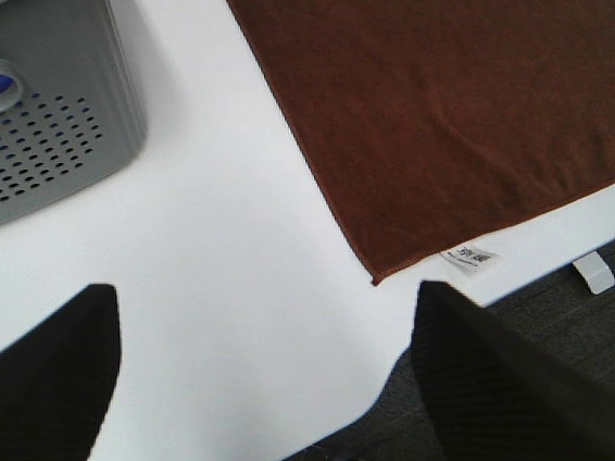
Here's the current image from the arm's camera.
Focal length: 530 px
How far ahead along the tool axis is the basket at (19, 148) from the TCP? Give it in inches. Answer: Approximately 8.2 in.
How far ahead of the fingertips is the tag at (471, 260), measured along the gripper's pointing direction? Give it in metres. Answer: It's 0.228 m.
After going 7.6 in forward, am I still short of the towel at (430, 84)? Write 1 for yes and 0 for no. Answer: 1
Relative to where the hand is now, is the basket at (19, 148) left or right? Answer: Left.
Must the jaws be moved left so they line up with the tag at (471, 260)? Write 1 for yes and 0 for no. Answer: 0
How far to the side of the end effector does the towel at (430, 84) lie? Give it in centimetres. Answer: Close to 14.5 cm right.
